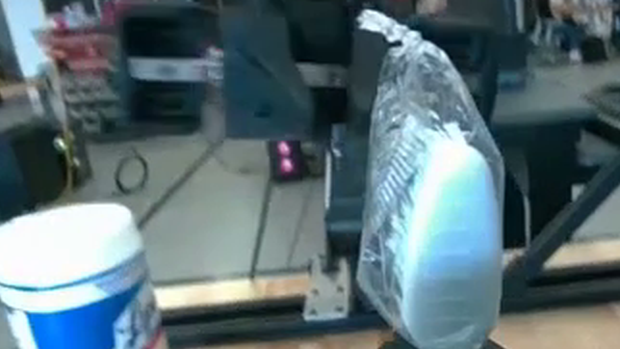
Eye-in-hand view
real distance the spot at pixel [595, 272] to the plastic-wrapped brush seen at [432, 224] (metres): 0.698
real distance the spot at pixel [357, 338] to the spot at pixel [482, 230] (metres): 0.609
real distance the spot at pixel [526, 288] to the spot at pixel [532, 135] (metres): 0.521
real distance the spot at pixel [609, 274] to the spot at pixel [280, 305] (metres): 0.388
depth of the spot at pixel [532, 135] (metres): 1.139
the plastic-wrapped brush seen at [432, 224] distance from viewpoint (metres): 0.084
